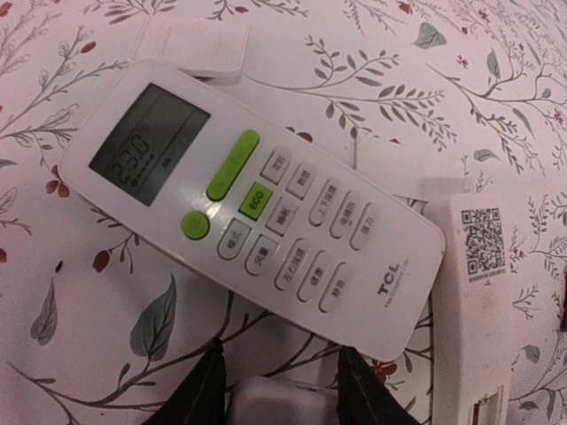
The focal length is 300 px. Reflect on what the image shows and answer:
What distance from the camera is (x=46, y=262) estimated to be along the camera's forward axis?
8.9cm

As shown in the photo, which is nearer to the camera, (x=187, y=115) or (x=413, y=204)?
(x=187, y=115)

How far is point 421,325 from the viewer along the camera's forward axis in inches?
4.46

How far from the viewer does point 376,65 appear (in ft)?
0.44

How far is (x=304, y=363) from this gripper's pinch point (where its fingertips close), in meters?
0.01

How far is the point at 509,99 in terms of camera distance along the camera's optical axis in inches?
6.14

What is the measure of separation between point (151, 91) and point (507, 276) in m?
0.16

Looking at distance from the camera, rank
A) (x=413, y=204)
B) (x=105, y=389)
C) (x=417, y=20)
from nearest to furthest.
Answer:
(x=105, y=389) < (x=413, y=204) < (x=417, y=20)

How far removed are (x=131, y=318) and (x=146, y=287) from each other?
1.3 cm

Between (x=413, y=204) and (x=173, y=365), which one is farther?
(x=413, y=204)

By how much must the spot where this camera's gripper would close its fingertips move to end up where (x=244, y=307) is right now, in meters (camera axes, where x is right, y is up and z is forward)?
(-0.013, 0.017, 0.008)

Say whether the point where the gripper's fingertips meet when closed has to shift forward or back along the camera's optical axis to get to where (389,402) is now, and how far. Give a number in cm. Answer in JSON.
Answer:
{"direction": "back", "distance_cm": 3.3}

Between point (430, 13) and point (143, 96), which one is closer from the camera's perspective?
point (143, 96)

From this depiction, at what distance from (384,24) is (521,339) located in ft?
0.65

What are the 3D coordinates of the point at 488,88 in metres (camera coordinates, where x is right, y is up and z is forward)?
(0.133, 0.076, 0.152)

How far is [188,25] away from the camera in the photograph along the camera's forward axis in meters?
0.12

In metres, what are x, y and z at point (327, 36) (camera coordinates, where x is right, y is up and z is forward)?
(0.023, 0.084, 0.131)

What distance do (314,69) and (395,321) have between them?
4.29 inches

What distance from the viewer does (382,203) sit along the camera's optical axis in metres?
0.10

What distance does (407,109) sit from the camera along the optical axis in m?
0.13

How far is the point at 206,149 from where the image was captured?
93 mm

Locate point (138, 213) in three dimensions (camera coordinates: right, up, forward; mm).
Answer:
(-44, -2, 86)

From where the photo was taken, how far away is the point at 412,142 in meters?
0.13

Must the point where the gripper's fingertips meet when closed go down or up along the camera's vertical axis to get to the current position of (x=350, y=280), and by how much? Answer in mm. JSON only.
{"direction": "up", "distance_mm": 29}

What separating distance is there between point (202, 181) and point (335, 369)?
0.08 metres

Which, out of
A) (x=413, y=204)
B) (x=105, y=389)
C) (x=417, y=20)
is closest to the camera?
(x=105, y=389)

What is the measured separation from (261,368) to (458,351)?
76 millimetres
